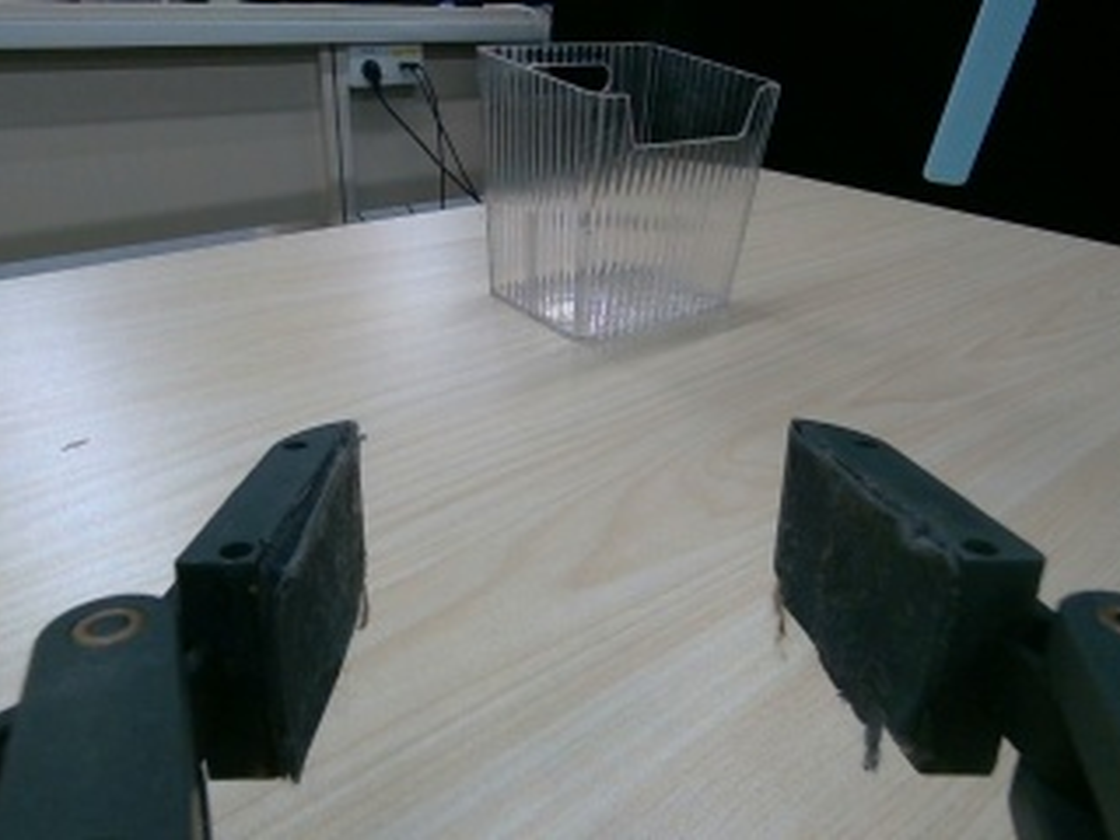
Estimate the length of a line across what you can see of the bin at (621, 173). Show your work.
Real size ≈ 12.6 cm
Edges: (481, 190), (754, 190)
Apparent size = 754 - 481 = 273 px
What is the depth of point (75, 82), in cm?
124.1
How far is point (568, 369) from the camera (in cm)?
31.7
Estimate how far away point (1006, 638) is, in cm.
6.9
